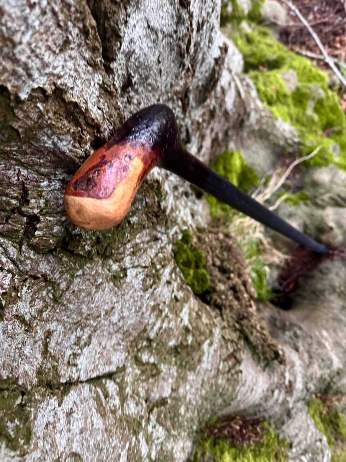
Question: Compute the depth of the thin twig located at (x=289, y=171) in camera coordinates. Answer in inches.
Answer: approx. 24.7 inches

